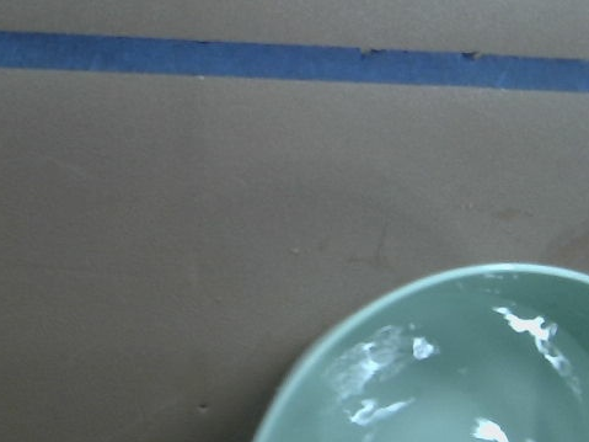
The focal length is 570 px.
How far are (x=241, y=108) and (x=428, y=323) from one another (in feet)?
0.254

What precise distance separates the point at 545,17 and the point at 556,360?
0.099 m

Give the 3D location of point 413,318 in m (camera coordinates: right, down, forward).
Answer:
(0.032, 0.026, 0.156)

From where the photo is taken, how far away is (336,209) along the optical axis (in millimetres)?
161

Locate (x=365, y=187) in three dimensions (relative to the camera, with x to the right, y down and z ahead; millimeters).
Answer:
(20, -9, 163)

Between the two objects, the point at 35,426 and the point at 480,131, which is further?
the point at 480,131

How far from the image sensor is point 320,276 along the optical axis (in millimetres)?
160

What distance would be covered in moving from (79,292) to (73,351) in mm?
16

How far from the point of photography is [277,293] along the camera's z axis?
0.517ft

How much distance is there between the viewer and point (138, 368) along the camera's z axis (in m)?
0.151

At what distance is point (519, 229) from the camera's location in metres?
0.171

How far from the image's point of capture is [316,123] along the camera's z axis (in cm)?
16.1

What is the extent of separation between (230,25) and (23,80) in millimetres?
57

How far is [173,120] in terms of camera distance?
155 millimetres

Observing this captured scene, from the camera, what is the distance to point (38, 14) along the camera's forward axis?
14.9 cm

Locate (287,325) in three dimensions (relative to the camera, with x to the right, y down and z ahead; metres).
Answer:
(-0.002, 0.029, 0.158)

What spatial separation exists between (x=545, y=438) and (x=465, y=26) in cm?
12.0

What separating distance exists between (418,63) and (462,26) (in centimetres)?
1.7

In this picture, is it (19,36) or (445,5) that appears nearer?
(19,36)

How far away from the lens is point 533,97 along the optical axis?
6.79 inches
